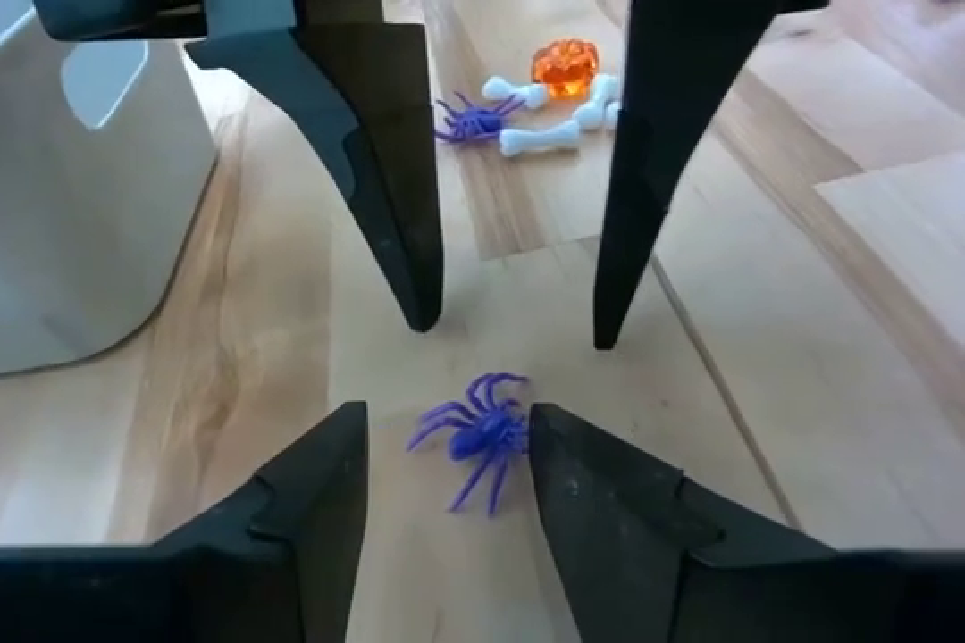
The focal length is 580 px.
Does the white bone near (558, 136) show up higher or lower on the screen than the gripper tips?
higher

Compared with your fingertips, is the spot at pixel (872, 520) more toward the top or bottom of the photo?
bottom

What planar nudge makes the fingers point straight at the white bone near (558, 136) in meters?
right by 0.040m, up by 0.050m

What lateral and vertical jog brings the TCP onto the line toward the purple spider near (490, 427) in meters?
right by 0.010m, down by 0.008m

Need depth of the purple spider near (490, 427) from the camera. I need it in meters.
0.125m

